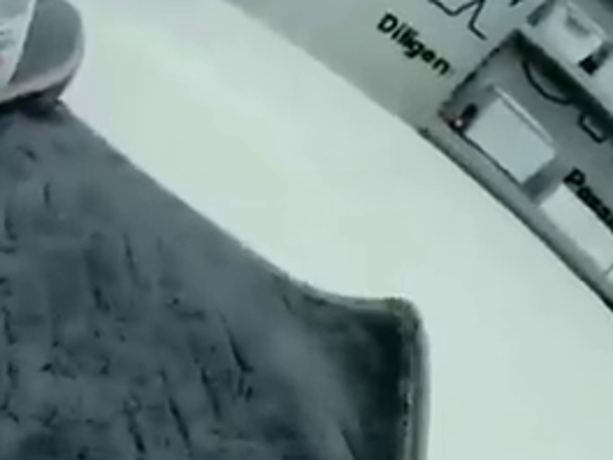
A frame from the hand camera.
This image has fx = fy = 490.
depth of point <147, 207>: 21 cm
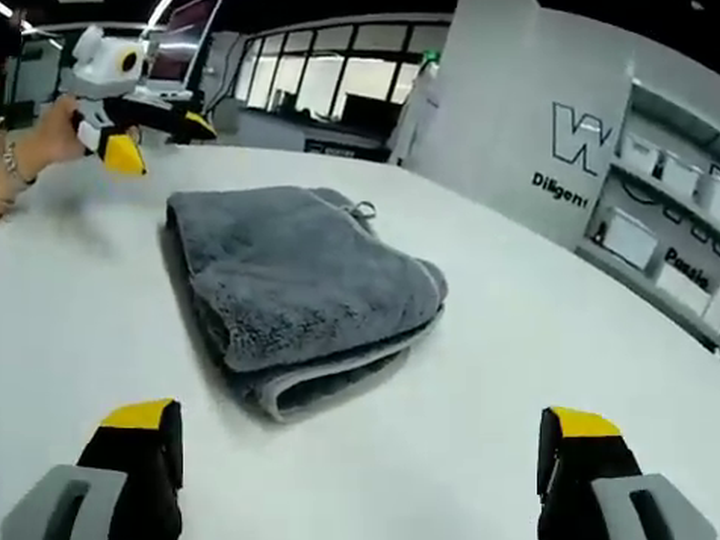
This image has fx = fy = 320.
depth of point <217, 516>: 9 cm
